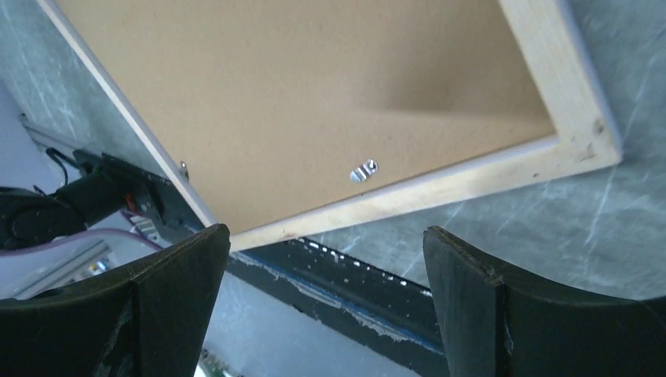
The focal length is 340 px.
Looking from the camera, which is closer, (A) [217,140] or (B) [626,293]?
(B) [626,293]

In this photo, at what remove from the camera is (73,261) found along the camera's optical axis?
0.71m

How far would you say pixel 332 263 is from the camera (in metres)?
0.30

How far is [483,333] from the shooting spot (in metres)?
0.09

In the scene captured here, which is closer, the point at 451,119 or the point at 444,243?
the point at 444,243

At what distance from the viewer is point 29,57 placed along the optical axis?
1.424 feet

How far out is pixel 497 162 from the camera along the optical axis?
0.531 ft

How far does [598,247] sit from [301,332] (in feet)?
1.10

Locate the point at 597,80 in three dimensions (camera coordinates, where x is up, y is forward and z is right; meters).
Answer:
(0.041, 0.129, 0.099)

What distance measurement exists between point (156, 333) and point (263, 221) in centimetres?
22.1

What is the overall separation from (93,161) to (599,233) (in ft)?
1.91

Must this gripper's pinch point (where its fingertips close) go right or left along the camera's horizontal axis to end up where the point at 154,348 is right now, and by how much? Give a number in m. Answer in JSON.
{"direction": "left", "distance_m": 0.043}

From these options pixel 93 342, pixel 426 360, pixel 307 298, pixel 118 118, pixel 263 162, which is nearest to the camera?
pixel 93 342

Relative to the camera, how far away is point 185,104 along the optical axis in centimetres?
28.1

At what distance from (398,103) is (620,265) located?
134 mm

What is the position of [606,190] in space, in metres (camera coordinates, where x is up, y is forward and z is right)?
(-0.002, 0.148, 0.118)

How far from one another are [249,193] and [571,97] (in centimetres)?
24.3

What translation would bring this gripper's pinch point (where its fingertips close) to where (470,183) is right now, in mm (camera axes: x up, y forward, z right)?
(21, 28, 74)

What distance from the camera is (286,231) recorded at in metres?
0.29

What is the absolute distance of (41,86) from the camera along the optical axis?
46.6 centimetres

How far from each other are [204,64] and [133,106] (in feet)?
0.45

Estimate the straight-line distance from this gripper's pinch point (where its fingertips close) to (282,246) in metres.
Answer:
0.19

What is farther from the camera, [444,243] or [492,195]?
[492,195]

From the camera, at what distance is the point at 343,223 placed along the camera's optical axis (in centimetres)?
24.4

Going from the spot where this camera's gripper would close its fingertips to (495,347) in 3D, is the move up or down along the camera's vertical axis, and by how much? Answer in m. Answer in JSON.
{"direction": "down", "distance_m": 0.019}

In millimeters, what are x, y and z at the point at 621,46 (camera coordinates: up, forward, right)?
(50, 121, 102)

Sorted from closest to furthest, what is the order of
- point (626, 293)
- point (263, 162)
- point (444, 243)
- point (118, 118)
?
point (444, 243)
point (626, 293)
point (263, 162)
point (118, 118)
